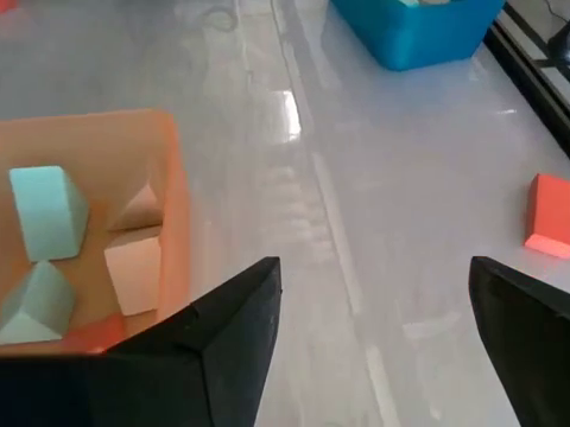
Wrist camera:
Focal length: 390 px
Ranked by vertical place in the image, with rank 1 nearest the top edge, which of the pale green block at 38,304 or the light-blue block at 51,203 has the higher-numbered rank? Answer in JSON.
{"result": "the pale green block"}
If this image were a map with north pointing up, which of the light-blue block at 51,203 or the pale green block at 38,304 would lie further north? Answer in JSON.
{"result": "the light-blue block"}
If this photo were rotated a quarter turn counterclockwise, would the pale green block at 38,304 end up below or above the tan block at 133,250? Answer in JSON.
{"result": "below"}
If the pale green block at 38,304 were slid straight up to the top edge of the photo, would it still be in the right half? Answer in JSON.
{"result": "no"}
